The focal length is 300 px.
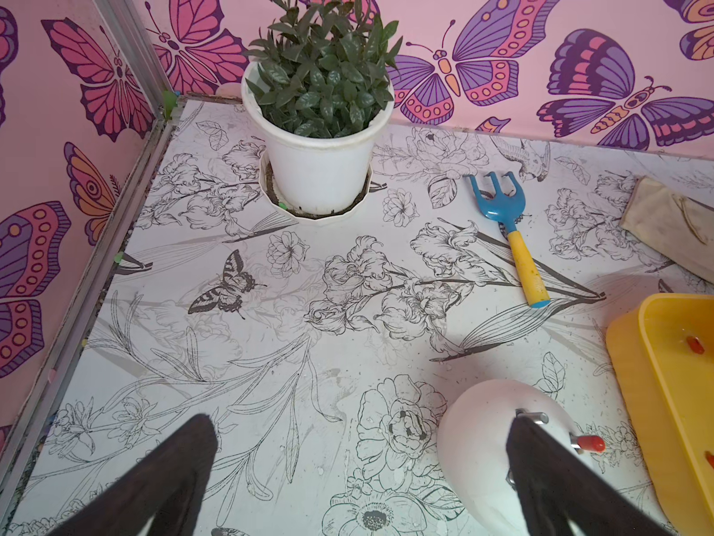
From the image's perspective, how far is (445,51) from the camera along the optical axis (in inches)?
17.71

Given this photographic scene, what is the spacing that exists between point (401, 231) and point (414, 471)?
274 millimetres

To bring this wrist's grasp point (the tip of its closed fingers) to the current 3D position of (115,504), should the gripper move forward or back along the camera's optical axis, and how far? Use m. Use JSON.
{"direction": "back", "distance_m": 0.034}

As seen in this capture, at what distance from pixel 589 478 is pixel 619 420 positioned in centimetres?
39.7

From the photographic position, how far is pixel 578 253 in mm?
439

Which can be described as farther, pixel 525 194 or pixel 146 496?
pixel 525 194

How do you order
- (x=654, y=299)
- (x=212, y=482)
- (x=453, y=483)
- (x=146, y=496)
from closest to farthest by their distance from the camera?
(x=146, y=496) → (x=453, y=483) → (x=212, y=482) → (x=654, y=299)

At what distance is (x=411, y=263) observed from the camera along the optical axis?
0.409 m

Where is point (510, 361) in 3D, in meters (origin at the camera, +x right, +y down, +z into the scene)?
(0.187, 0.107, 0.365)

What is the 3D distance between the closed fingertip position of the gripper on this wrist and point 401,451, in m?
0.259

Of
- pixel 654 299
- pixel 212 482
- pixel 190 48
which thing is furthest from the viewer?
pixel 190 48

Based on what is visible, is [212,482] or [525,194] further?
[525,194]

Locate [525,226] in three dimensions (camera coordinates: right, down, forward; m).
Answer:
(0.258, -0.060, 0.452)

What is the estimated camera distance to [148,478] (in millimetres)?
69

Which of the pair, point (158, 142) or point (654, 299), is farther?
point (158, 142)

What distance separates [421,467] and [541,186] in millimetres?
438

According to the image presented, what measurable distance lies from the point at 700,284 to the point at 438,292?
40.4 centimetres

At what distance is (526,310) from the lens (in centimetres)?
39.5

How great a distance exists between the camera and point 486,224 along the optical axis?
1.468 feet

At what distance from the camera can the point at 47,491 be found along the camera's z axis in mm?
281

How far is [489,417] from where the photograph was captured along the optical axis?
0.803 ft

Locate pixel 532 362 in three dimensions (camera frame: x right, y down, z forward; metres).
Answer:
(0.216, 0.109, 0.367)

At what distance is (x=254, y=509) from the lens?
0.288 meters

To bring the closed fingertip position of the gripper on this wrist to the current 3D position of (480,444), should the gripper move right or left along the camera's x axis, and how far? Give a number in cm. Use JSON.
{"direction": "right", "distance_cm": 9.6}

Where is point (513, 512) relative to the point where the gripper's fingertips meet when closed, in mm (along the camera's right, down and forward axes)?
(110, 114, 119)

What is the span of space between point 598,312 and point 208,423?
0.484 metres

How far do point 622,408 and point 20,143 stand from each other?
0.730m
